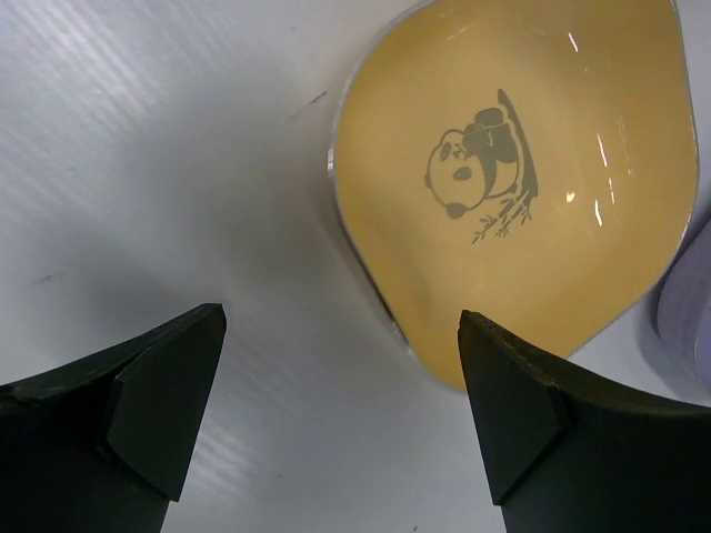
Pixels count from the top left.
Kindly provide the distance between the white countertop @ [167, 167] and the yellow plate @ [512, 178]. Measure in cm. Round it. 14
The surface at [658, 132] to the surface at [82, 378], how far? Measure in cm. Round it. 22
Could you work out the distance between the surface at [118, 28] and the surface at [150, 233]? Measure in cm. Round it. 6
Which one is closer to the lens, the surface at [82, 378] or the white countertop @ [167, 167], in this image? surface at [82, 378]
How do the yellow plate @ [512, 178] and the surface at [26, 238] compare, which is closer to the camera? surface at [26, 238]
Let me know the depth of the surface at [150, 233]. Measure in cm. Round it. 14
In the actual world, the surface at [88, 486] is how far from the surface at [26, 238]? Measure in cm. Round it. 9
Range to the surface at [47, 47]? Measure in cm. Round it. 12
